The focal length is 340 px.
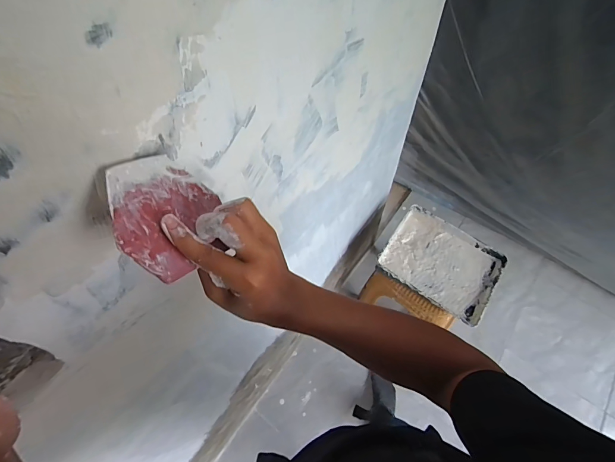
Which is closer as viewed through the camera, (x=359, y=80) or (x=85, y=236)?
(x=85, y=236)

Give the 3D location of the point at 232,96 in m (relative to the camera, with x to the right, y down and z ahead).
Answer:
(-0.077, -0.141, 0.357)

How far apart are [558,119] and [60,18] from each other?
3.449 feet

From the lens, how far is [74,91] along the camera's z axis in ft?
0.76

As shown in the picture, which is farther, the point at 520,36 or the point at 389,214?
the point at 389,214

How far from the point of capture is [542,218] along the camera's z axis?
1.28 meters

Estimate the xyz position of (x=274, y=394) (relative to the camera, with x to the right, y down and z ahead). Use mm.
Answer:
(-126, 639, 1391)

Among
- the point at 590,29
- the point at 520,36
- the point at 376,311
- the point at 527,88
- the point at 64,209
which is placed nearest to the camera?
the point at 64,209

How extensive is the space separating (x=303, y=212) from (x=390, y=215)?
1219mm

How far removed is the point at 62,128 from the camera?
0.785 feet

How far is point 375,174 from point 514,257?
1.12 m

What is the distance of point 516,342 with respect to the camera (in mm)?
1422

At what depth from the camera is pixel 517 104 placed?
0.93 metres

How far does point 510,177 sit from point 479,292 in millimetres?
433

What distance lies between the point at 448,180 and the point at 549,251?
0.51 metres

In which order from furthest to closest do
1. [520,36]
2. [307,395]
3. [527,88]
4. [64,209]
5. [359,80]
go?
[307,395] > [527,88] > [520,36] > [359,80] > [64,209]

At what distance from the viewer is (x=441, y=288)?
110.2 cm

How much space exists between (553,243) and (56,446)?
1.59 meters

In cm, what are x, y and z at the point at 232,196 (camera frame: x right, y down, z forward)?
(-9.7, -4.6, 45.1)

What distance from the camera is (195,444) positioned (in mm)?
981

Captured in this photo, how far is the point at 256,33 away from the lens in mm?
335

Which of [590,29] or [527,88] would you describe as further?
[527,88]

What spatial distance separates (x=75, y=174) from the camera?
0.26 meters
